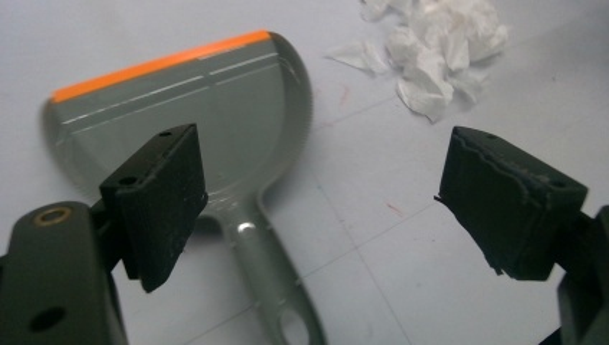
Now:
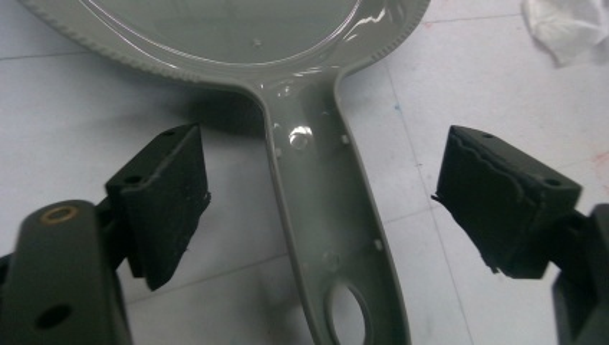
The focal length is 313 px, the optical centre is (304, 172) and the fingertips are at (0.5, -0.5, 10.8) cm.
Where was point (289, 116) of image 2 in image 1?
[237, 219]
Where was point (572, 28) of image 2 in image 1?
[428, 99]
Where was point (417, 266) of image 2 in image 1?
[353, 289]
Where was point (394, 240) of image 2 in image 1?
[332, 275]
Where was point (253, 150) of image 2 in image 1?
[216, 249]
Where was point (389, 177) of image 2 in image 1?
[322, 234]
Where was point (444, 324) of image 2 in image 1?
[381, 326]
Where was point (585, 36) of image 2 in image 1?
[438, 103]
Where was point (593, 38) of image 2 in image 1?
[443, 102]
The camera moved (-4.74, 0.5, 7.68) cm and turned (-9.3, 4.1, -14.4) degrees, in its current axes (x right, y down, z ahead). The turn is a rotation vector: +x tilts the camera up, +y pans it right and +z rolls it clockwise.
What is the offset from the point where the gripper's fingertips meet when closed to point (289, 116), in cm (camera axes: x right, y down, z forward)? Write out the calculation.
Match in image 1: (237, 219)
Lens distortion: small
Without the rotation = (237, 219) rotated by (9.3, -4.1, 14.4) degrees = (211, 148)
Parallax in x = 211 - 289 = -78 px
Pixels from centre = 211 - 304 = -93 px
Depth = (focal length * move right - pixels from centre * move ahead) / parallax = (313 * (-4.74) - (-93) * 7.68) / (-78) = (-1483.62 - (-714.24)) / (-78) = -769.38 / (-78) = 9.9 cm
Right of the camera = (x - centre x) * depth / focal length = (289 - 304) * 9.9 / 313 = -0.5 cm
Down from the camera = (y - centre y) * depth / focal length = (116 - 172) * 9.9 / 313 = -1.8 cm
From the fingertips = (right, down, depth) - fingertips = (-0.5, -1.8, 9.9) - (0.5, -0.5, 10.8) = (-1.0, -1.3, -0.9) cm
Would the fingertips close on that exact spot? maybe
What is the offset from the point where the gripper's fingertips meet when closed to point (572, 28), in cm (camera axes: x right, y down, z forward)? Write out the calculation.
Match in image 1: (428, 99)
Lens distortion: small
Without the rotation = (428, 99) rotated by (9.3, -4.1, 14.4) degrees = (428, 78)
Parallax in x = 428 - 572 = -144 px
Pixels from centre = 428 - 304 = 124 px
Depth = (focal length * move right - pixels from centre * move ahead) / parallax = (313 * (-4.74) - 124 * 7.68) / (-144) = (-1483.62 - 952.32) / (-144) = -2435.94 / (-144) = 16.9 cm
Right of the camera ≈ 14.6 cm
Down from the camera ≈ -7.9 cm
From the fingertips = (right, down, depth) - fingertips = (14.6, -7.9, 16.9) - (0.5, -0.5, 10.8) = (14.1, -7.4, 6.1) cm
Would the fingertips close on that exact spot? no
